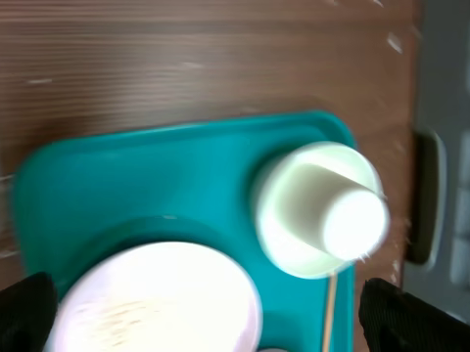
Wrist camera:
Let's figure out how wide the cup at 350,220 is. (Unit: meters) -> 0.099 m.
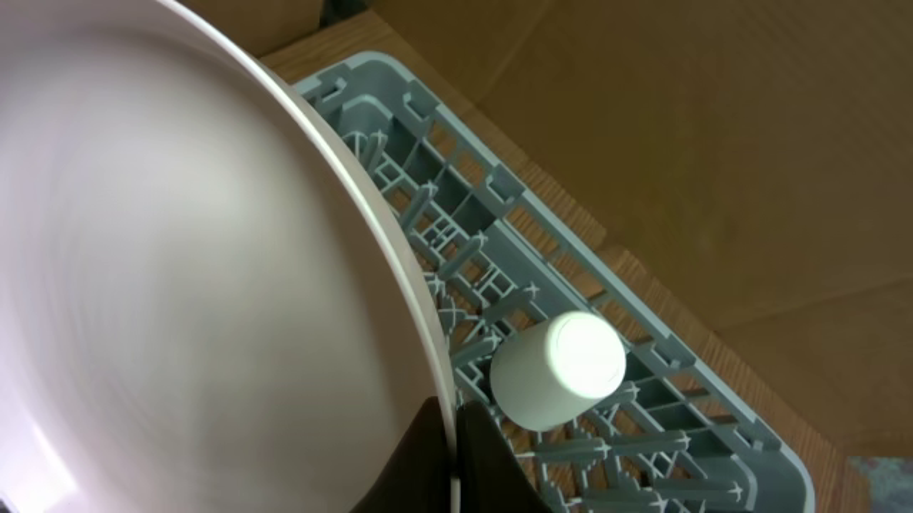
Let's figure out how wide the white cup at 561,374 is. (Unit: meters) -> 0.065 m.
